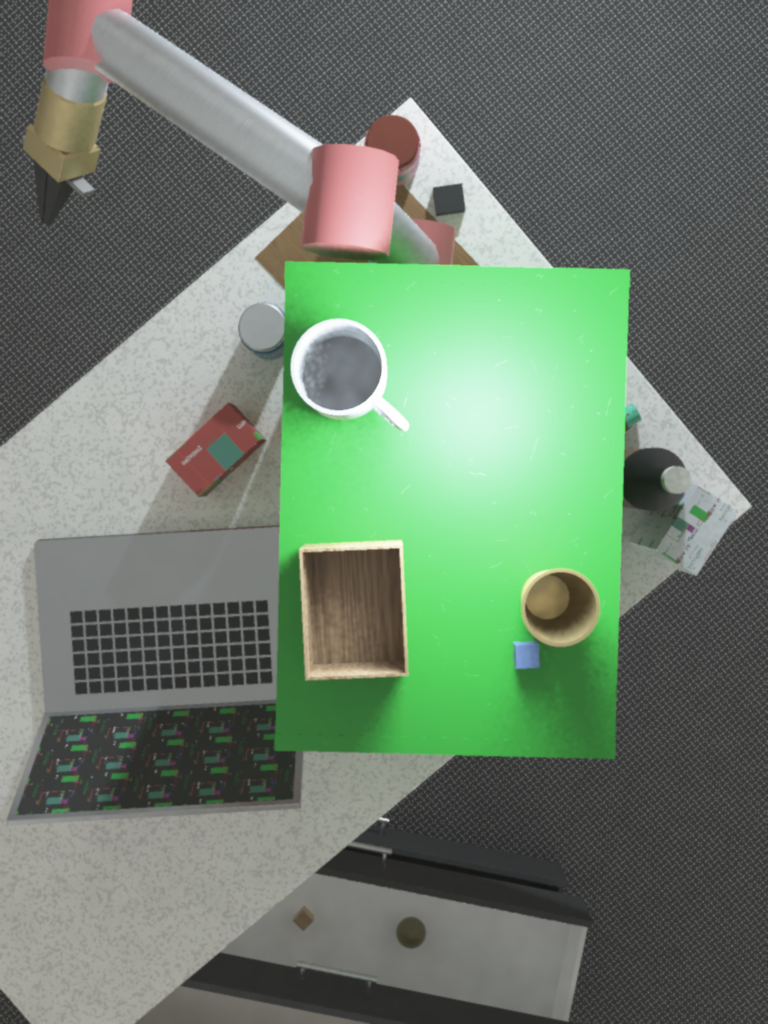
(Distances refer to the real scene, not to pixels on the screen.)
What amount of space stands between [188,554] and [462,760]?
1025 millimetres

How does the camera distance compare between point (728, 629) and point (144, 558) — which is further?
point (728, 629)

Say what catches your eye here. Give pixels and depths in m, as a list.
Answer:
- bin [353, 610]: 1.164 m

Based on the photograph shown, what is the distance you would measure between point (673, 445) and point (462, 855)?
3.517 feet

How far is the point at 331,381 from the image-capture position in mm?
1156

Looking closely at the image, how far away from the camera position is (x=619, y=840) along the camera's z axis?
2531 millimetres

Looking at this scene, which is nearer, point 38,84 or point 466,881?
point 466,881

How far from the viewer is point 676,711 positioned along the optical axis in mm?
2523

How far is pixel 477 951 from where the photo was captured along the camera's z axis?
2.26m

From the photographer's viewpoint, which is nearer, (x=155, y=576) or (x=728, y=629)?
(x=155, y=576)

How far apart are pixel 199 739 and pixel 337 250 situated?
716 millimetres

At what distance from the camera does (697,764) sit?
2.53 metres

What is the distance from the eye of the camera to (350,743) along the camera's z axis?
1170 millimetres

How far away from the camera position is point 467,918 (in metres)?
2.26

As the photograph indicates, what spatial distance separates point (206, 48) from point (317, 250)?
57.45 inches

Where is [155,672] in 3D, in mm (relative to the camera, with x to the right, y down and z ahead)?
(-304, 214, 1700)

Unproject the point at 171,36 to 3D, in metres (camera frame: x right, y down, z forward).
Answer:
(-0.413, -0.924, 2.482)

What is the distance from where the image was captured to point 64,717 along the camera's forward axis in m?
1.69
